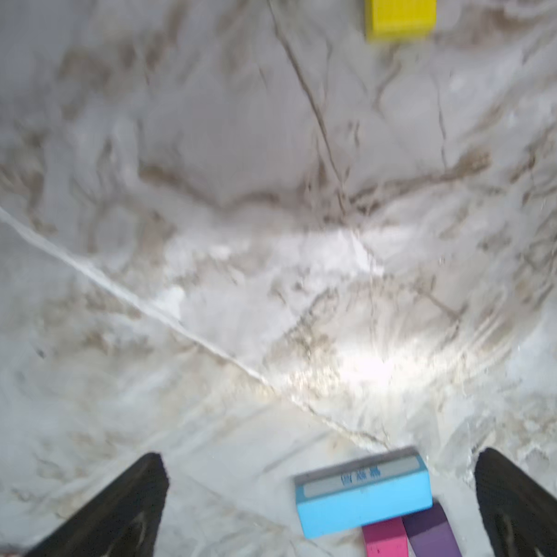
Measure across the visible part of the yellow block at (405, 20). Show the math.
True size ≈ 3.1 cm
Opposite edges: (366, 20), (436, 20)
Size in the image = 436 - 366 = 70 px
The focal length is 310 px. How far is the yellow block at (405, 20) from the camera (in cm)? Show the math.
Distance from the camera = focal length × true size / size in the image = 310 × 3.1 / 70 = 13.7 cm
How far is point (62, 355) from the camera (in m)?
0.174
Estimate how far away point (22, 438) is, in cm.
18.4
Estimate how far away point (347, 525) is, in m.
0.201
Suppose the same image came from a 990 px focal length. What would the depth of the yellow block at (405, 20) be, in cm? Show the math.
Distance from the camera = focal length × true size / size in the image = 990 × 3.1 / 70 = 43.8 cm
